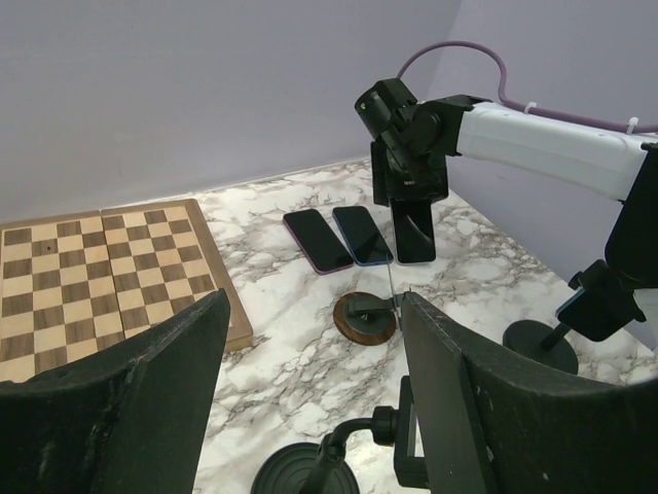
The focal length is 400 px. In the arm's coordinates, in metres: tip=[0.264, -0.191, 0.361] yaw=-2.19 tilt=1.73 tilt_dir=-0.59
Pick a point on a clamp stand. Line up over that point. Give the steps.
Clamp stand: pixel (364, 318)
Spot straight below the gripper: below the picture
Error right in the picture ≈ 0.119 m
Error up in the picture ≈ 0.275 m
Picture right, in the arm's axes = (cos(yaw), sin(yaw)) = (cos(-2.19), sin(-2.19)) = (-0.580, -0.814)
Picture up, in the arm's axes = (-sin(yaw), cos(yaw)) = (0.814, -0.580)
Move = error right × picture right + error up × picture up = 0.119 × (-0.580, -0.814) + 0.275 × (0.814, -0.580) = (0.155, -0.256) m
New position = tip + move = (0.264, -0.191) + (0.155, -0.256) = (0.419, -0.447) m
Distance to move = √(0.155² + (-0.256)²) = 0.299 m
Lined up before moving (within 0.02 m)? 0.299 ≥ 0.02, so no
